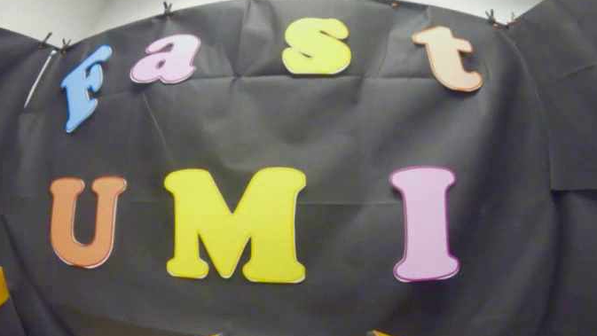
distance from camera to point (480, 154)?
I'd say 24.4 inches.
Can you estimate how far point (98, 150) is from point (489, 132)?
It comes to 42.9 inches.
Find the distance between point (489, 132) and the camera.
The depth is 24.9 inches.
Please estimate how far point (174, 289) lies from point (294, 90).
The distance is about 25.7 inches.
Estimate how far from the lens point (118, 74) is.
It's roughly 30.4 inches from the lens.
hey which is further back, point (174, 289) or point (433, 116)
Point (433, 116) is farther.
How far off is point (294, 90) from whoever took this picture?
29.0 inches or so.
